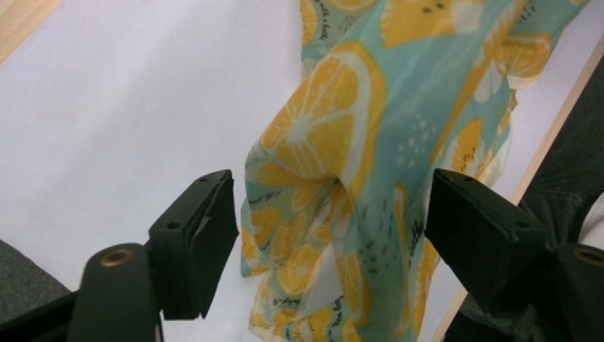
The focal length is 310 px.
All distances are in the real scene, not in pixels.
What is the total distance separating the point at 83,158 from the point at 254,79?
0.184 meters

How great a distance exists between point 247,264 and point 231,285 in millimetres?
30

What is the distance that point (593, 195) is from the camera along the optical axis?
0.435m

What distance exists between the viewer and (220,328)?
292 millimetres

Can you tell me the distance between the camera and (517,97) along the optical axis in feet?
1.140

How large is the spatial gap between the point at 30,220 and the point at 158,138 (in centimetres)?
13.8

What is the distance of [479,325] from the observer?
49.0 centimetres

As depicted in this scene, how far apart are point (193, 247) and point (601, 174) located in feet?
1.929

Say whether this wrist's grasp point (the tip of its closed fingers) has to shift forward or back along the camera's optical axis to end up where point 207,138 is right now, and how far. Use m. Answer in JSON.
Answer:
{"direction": "forward", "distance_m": 0.203}

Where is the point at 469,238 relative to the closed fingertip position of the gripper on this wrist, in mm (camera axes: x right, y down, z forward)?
(39, 22, -28)

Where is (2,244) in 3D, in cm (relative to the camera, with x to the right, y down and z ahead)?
(-28.0, 6.8, 28.7)

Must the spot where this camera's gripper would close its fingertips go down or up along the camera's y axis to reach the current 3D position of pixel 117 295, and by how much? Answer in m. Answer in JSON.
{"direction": "down", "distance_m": 0.027}

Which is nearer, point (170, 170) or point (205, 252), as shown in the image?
point (205, 252)

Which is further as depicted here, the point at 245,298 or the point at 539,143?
the point at 539,143

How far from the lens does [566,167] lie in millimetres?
465

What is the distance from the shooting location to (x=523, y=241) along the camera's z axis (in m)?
0.066

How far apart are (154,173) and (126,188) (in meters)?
0.030

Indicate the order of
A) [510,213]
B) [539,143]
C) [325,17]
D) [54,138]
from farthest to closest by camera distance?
1. [539,143]
2. [54,138]
3. [325,17]
4. [510,213]

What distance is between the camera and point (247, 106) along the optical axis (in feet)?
1.044

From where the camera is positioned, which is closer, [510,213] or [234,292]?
[510,213]

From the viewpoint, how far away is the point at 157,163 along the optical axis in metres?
0.303

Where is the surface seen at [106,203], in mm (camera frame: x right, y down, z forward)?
(-188, 30, 294)

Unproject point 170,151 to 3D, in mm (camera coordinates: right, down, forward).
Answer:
(-130, -19, 305)

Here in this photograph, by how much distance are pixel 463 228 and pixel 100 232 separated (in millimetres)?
317

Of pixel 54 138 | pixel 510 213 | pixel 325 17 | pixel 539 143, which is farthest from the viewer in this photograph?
pixel 539 143

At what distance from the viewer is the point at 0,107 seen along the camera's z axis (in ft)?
0.969

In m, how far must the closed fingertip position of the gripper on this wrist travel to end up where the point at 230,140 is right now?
0.221
